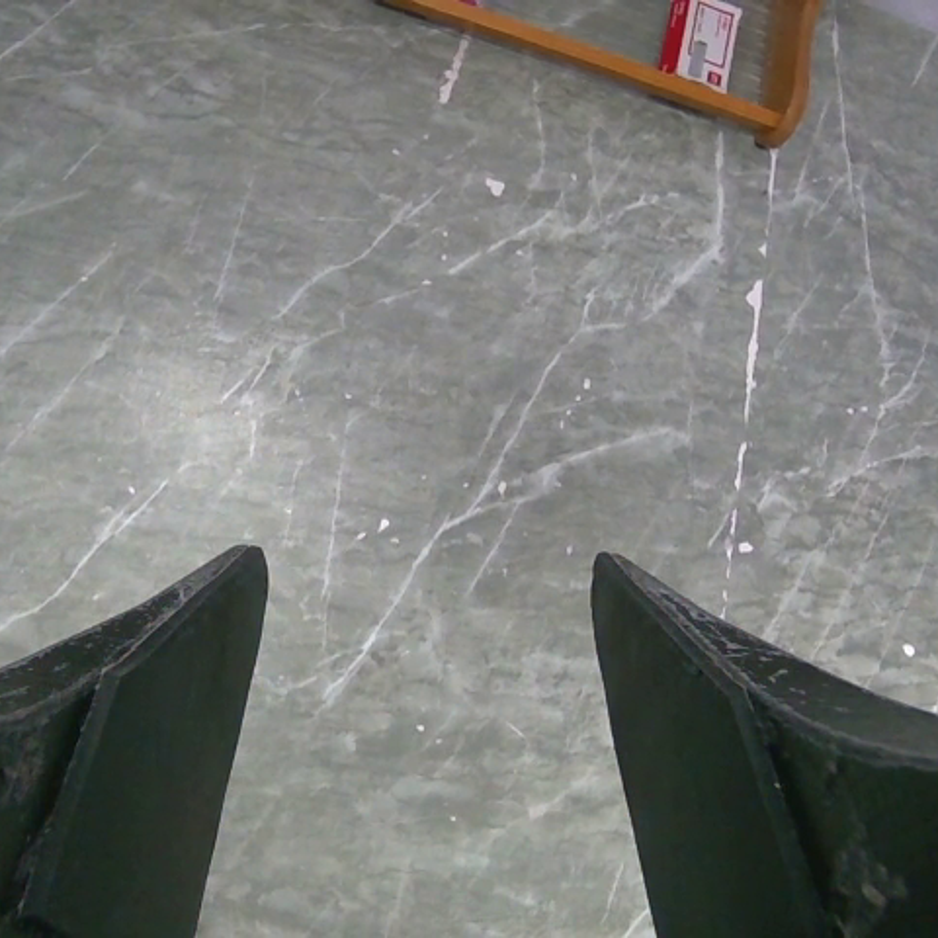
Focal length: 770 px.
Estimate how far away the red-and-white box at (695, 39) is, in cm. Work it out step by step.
Real size: about 4.5 cm
Opposite edges: (667, 34), (734, 48)
Size in pixels = sqrt((734 - 667)^2 + (48 - 34)^2) = 68 px
Distance from the camera = focal length * real size / size in pixels = 770 * 4.5 / 68 = 51.0 cm
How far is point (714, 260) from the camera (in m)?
0.480
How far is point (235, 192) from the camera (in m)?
0.429
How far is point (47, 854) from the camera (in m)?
0.071
